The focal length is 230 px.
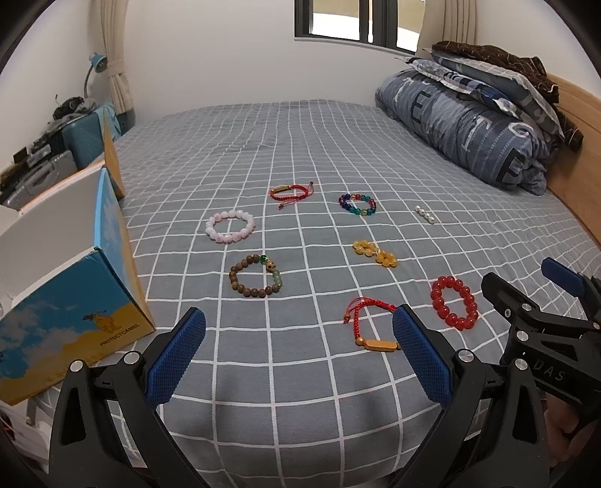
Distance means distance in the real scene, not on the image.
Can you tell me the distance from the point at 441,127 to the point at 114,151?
38.94 inches

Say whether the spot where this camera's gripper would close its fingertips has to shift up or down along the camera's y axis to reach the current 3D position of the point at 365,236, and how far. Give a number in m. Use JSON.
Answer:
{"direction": "up", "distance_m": 0.050}

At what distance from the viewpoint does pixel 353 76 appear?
96.6cm

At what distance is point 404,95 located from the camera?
2.609ft

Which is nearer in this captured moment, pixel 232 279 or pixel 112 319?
pixel 112 319

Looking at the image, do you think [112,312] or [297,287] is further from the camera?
[297,287]

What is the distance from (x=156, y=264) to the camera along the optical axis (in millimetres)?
262

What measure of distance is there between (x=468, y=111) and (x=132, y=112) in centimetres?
164.5

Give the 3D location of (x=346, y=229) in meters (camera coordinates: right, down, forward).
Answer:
(0.067, -0.025, 0.321)

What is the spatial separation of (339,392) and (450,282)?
0.645ft

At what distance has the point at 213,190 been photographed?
416 millimetres

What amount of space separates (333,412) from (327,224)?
24.5 centimetres

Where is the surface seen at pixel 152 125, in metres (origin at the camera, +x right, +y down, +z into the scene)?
(-0.759, -0.632, 0.899)

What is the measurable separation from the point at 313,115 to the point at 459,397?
3.556 feet

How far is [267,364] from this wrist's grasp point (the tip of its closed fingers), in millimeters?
84

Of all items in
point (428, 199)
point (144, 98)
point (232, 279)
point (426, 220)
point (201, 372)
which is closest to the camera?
point (201, 372)

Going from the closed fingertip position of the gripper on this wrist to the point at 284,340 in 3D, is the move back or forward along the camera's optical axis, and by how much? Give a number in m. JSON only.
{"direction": "forward", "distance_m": 0.065}

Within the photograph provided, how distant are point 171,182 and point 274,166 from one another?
0.805 feet

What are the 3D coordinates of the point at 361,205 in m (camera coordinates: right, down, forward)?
(0.106, -0.070, 0.377)

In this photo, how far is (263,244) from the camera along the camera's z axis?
293 millimetres

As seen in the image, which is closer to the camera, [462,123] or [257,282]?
[257,282]

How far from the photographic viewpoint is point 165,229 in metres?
0.314

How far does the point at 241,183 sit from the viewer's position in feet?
1.445

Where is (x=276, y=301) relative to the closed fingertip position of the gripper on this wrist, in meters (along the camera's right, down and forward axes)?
(-0.023, 0.020, 0.100)

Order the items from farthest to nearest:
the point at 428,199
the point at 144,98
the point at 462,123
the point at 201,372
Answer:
the point at 144,98
the point at 462,123
the point at 428,199
the point at 201,372

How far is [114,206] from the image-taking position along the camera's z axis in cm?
24.1

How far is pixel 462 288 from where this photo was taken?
237 millimetres
